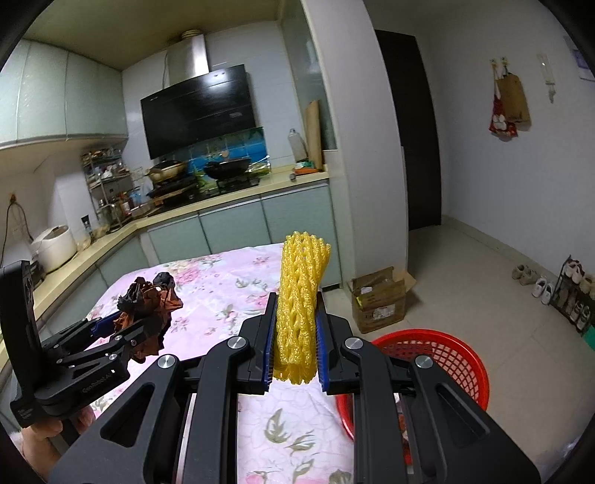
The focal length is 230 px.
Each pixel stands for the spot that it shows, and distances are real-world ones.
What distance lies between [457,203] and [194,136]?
2392mm

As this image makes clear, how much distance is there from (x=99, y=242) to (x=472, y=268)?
2451 millimetres

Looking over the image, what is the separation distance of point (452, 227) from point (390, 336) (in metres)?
2.211

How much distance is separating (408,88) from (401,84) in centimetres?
7.9

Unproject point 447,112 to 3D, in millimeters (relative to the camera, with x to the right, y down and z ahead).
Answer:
(1398, -1215, 1496)

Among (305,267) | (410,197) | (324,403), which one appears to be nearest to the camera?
(305,267)

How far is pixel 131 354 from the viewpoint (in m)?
0.131

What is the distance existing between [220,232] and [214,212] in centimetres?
11.7

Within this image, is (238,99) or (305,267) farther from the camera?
(238,99)

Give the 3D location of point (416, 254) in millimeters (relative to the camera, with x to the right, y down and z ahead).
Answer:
(975, 81, 1658)

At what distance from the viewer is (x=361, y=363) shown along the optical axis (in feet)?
0.220

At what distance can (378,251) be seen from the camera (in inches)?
43.78

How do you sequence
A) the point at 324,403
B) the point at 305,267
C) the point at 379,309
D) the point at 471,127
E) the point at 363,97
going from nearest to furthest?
the point at 305,267
the point at 324,403
the point at 363,97
the point at 379,309
the point at 471,127

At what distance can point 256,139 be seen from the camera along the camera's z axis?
5.154 ft

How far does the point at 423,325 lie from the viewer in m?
1.027

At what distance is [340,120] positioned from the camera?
0.852 metres

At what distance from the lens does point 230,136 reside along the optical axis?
1533 mm

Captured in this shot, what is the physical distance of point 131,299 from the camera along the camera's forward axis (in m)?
0.150

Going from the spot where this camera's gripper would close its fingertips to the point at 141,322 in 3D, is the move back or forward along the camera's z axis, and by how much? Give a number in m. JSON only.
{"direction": "forward", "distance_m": 0.020}

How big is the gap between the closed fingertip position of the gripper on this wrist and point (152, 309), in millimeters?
132

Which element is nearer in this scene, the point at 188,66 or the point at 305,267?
the point at 305,267

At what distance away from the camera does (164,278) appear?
0.219m

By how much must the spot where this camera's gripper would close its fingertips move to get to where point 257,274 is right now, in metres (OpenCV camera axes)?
(-0.087, 0.032, 0.390)

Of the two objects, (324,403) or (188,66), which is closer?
(324,403)

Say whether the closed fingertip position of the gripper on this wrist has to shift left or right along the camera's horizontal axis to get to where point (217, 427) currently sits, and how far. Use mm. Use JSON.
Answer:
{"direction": "left", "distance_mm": 20}

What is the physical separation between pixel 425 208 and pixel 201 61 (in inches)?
94.83

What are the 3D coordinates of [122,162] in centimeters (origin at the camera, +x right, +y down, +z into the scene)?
(-140.8, -67.4, 138.6)
